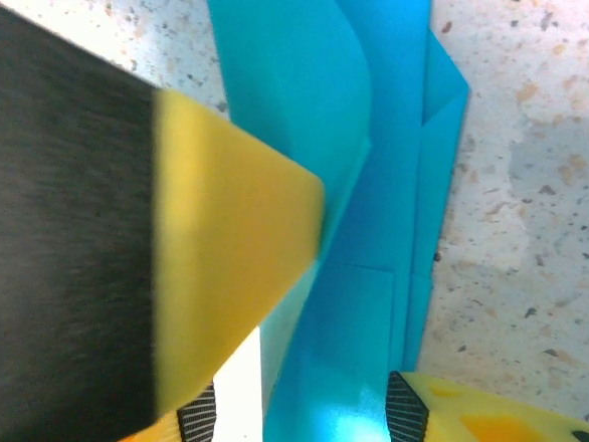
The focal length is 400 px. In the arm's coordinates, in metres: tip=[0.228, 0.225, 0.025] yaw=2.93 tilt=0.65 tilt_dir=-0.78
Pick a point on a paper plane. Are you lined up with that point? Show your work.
Paper plane: pixel (374, 231)
Where the gripper would land if lowered vertically: (331, 367)
Error right in the image ≈ 0.012 m
Error up in the image ≈ 0.037 m
Image right, in the arm's axes = (cos(yaw), sin(yaw)) = (cos(2.93), sin(2.93)) = (-0.978, 0.210)
Image up, in the arm's axes = (-sin(yaw), cos(yaw)) = (-0.210, -0.978)
Move = error right · image right + error up · image up = 0.012 · (-0.978, 0.210) + 0.037 · (-0.210, -0.978) = (-0.020, -0.034) m
New position = tip + move = (0.228, 0.225) + (-0.020, -0.034) = (0.208, 0.191) m
Distance to move = √((-0.020)² + (-0.034)²) = 0.039 m
Lined up (within 0.02 m)? 0.039 ≥ 0.02, so no
